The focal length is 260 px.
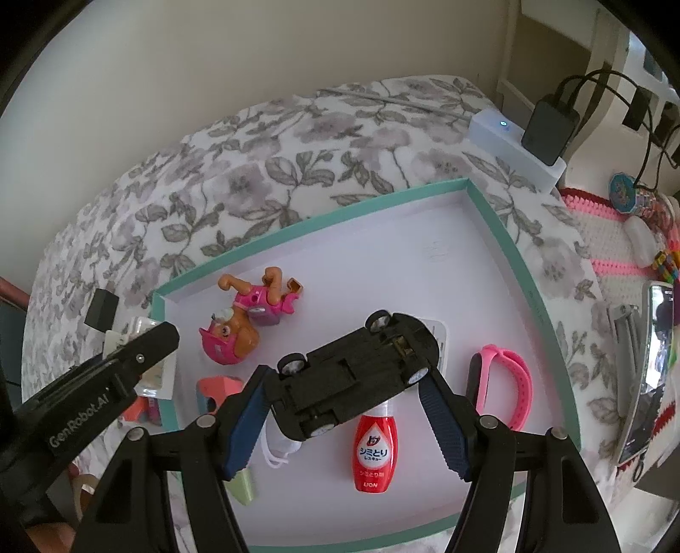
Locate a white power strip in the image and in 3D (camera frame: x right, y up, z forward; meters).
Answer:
(510,141), at (0.169, 0.162, 0.190)

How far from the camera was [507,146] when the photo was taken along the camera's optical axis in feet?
0.647

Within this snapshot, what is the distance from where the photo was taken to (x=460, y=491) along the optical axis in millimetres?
133

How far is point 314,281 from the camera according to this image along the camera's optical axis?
0.198 m

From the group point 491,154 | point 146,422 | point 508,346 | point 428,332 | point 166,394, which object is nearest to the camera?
point 428,332

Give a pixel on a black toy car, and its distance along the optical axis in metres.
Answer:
(357, 370), 0.098 metres

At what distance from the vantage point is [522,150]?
0.186 metres

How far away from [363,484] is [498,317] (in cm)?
14.8

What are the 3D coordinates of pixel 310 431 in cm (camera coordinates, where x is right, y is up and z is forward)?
(-1.3, -5.1, 9.1)

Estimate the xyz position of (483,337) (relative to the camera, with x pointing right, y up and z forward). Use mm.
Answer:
(99, -27, 167)

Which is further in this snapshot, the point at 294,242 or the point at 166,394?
the point at 294,242

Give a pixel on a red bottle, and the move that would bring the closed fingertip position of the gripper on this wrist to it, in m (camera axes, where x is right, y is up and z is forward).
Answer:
[376, 451], offset (0.018, -0.053, 0.007)

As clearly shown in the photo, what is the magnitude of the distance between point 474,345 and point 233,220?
239 millimetres

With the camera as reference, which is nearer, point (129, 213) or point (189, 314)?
point (189, 314)

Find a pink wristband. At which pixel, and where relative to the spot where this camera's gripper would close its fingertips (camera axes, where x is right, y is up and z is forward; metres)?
(508, 387), offset (0.115, -0.026, 0.022)

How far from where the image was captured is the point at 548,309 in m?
0.164

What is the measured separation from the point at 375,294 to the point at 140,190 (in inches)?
16.23

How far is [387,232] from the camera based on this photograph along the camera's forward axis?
0.662ft

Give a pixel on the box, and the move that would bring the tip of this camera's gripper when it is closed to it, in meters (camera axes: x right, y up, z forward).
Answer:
[506,238], offset (0.117, 0.081, 0.032)

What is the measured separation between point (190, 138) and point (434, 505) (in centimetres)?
55.4

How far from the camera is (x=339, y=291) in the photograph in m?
0.192

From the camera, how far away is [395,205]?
0.623 ft
